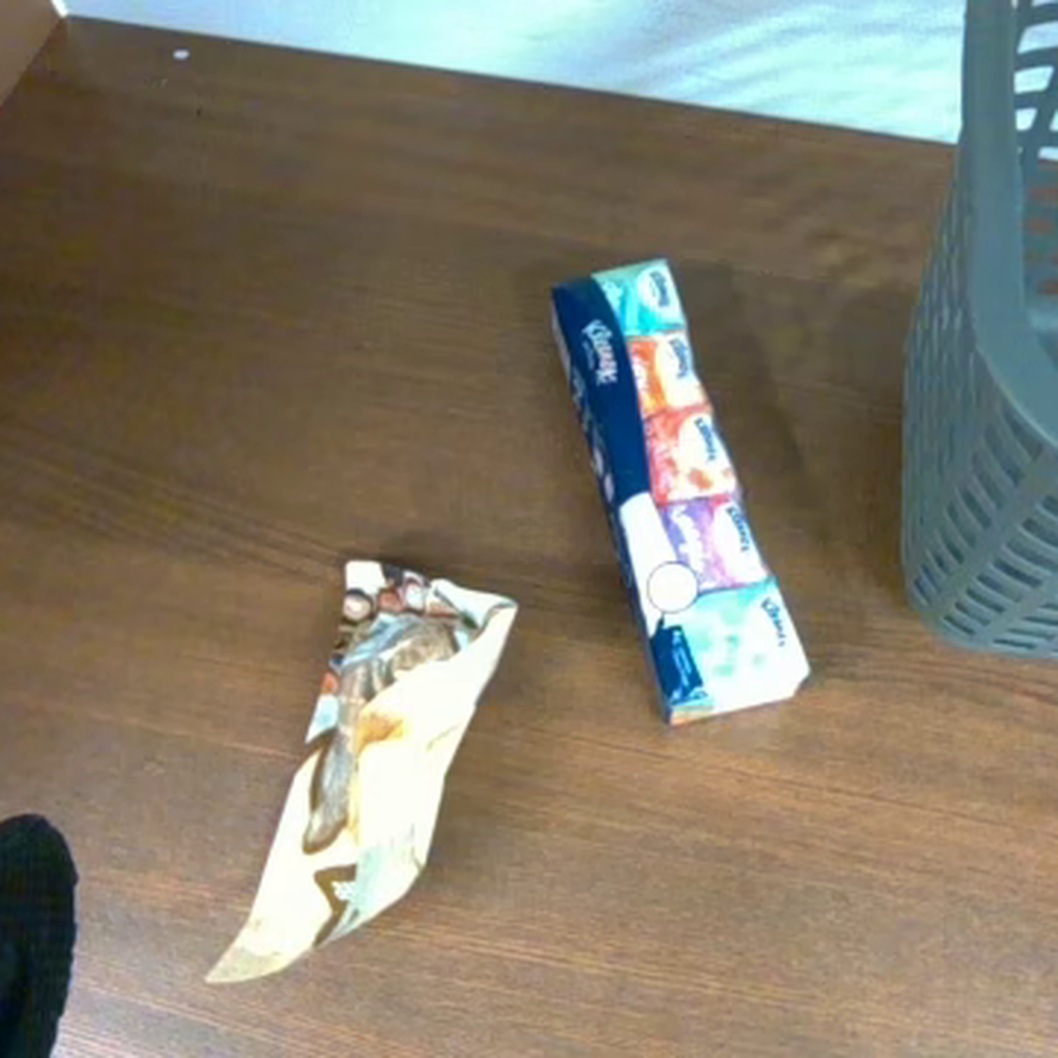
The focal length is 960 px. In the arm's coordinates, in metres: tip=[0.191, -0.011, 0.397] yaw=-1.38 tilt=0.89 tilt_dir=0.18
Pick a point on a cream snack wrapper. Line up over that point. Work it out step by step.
Cream snack wrapper: at (418, 630)
Spot straight below the gripper: (621, 953)
Gap right in the image ≈ -0.105 m
Gap up in the image ≈ 0.148 m
Image right, in the arm's axes = (cos(yaw), sin(yaw)) = (cos(-1.38), sin(-1.38)) = (0.190, -0.982)
Image up, in the arm's axes = (-sin(yaw), cos(yaw)) = (0.982, 0.190)
Move = gap right · image right + gap up · image up = -0.105 · (0.190, -0.982) + 0.148 · (0.982, 0.190) = (0.125, 0.131) m
Target = tip + move = (0.191, -0.011) + (0.125, 0.131) = (0.316, 0.120) m
Length of the move = √(0.125² + 0.131²) = 0.181 m
Lined up before the move (within 0.02 m)? 0.181 ≥ 0.02, so no
